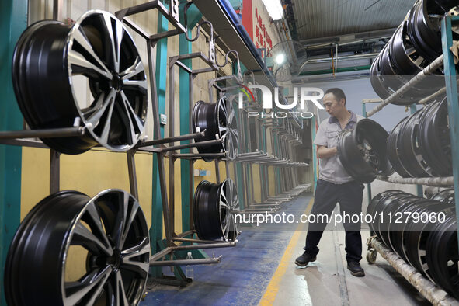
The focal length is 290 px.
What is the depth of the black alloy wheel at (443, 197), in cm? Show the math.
Endpoints: (431, 197), (454, 197)
Actual size ≈ 23.7 cm
Apparent size = 454 − 431 = 23 px
Distance from the camera = focal length × actual size / apparent size = 290 × 23.7 / 23 = 298.8 cm
